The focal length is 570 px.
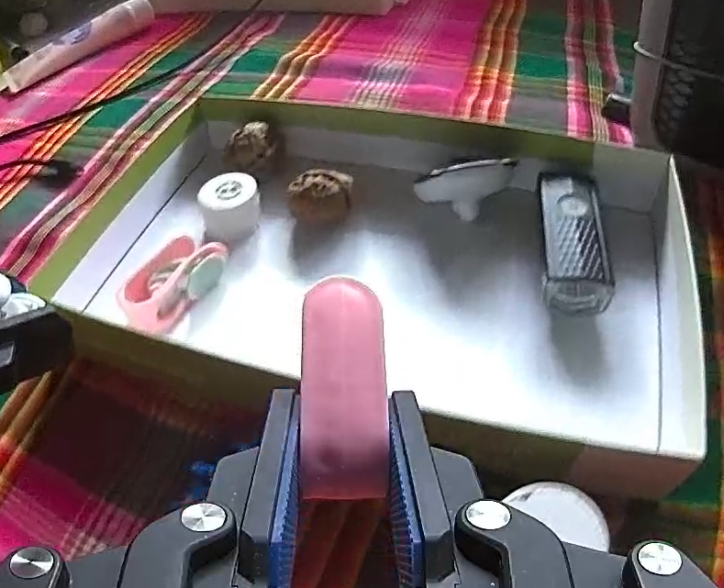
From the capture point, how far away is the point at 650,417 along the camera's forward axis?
179 millimetres

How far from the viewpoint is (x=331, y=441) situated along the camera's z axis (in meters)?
0.11

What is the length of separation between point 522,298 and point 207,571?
0.17 m

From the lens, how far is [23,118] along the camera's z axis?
0.36 m

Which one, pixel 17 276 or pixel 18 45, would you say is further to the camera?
pixel 18 45

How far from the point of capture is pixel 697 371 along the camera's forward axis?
0.15m

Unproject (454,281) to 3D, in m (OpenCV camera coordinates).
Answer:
(0.037, -0.005, 0.227)

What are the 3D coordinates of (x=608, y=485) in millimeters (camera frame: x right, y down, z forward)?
(76, 59, 155)

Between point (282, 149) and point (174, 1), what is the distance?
11.97 inches

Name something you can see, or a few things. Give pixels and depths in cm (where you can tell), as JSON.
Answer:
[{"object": "white-lidded green jar", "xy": [556, 514]}, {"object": "pink capsule-shaped case", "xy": [342, 384], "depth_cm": 11.1}, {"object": "black grater-like block", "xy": [571, 238], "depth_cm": 20.9}, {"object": "pink clip", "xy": [171, 282], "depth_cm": 21.2}, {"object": "white puck", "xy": [230, 203], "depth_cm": 23.9}]

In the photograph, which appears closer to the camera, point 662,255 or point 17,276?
point 662,255

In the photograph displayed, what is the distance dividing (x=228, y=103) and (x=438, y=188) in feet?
0.40

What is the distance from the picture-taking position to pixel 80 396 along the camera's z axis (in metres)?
0.20

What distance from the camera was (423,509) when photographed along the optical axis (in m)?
0.08

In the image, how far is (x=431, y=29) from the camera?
15.54 inches

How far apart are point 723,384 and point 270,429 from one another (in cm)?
17.7

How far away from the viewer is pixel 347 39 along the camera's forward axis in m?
0.39
